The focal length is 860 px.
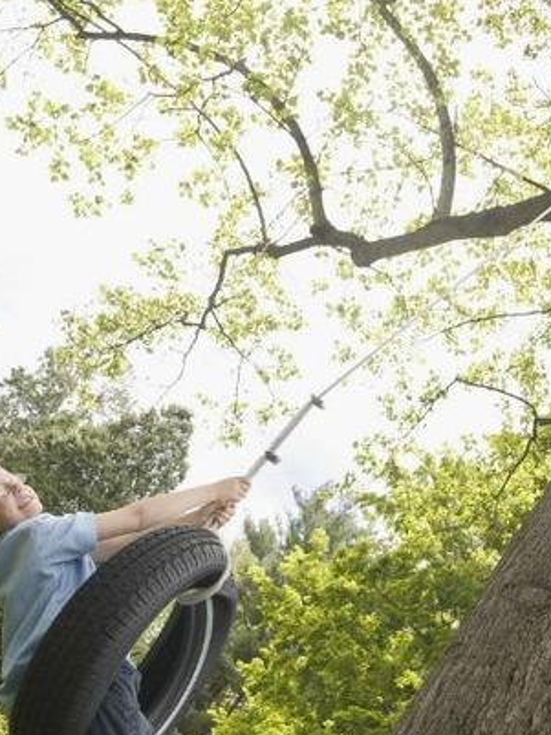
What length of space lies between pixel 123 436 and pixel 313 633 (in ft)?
55.0

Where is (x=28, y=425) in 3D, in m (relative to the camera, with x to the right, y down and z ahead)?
(-9.06, 2.16, 32.02)

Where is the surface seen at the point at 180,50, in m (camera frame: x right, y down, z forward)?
(-0.78, -2.61, 7.37)

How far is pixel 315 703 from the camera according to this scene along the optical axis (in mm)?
11448

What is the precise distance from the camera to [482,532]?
1138cm

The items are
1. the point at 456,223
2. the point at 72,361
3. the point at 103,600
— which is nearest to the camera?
the point at 103,600

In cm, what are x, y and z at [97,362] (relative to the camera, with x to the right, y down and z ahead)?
(-173, -3, 853)

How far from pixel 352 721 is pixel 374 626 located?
121cm

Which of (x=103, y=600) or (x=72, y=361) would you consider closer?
(x=103, y=600)

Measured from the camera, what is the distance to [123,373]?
28.7 ft

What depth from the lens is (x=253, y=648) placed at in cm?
2290

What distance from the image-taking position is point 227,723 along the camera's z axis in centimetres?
1303

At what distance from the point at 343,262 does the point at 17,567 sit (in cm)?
815

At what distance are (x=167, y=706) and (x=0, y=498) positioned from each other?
0.95 meters

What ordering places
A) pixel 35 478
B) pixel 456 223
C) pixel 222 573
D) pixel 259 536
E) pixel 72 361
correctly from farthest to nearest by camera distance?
pixel 259 536 → pixel 35 478 → pixel 72 361 → pixel 456 223 → pixel 222 573

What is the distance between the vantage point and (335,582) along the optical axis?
37.8ft

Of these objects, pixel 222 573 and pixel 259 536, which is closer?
pixel 222 573

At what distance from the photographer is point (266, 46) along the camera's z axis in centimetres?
811

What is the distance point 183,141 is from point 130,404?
2486cm

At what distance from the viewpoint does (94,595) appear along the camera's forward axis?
2175 mm

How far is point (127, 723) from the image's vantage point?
2.27 meters

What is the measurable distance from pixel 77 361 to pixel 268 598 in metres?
5.80

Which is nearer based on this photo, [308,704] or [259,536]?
[308,704]
